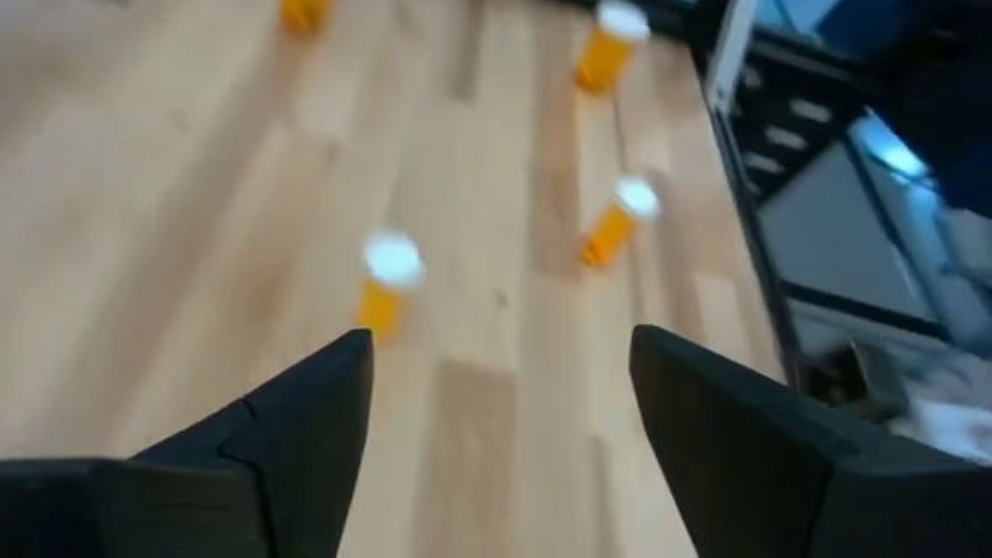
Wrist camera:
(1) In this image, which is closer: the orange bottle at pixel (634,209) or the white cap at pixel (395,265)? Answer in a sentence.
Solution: Out of the orange bottle at pixel (634,209) and the white cap at pixel (395,265), closest to the camera is the white cap.
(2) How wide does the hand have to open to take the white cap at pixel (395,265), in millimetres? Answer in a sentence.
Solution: The white cap at pixel (395,265) is roughly 24 millimetres across.
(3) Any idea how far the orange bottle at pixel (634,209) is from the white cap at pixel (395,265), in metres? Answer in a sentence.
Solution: The vector from the orange bottle at pixel (634,209) to the white cap at pixel (395,265) has a length of 0.156 metres.
